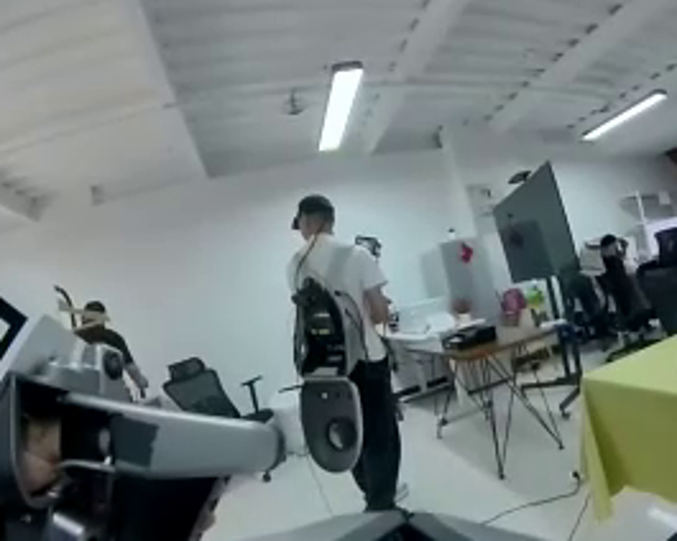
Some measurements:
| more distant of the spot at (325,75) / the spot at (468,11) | spot at (325,75) |
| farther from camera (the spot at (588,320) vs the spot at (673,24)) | spot at (588,320) |
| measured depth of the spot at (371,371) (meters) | 1.61 |
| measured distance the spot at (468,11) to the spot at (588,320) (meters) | 3.35 |
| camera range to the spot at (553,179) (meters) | 2.07 |
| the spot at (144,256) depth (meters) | 3.70 |
